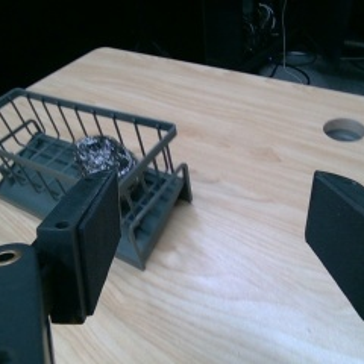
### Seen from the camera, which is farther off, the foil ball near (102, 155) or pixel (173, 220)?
pixel (173, 220)

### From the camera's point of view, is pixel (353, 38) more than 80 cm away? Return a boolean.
True

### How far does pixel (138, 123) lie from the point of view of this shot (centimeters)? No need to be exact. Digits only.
31

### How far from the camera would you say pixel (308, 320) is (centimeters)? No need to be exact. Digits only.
25

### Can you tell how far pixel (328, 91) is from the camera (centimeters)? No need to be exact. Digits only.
47

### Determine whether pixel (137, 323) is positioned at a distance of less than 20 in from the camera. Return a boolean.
True

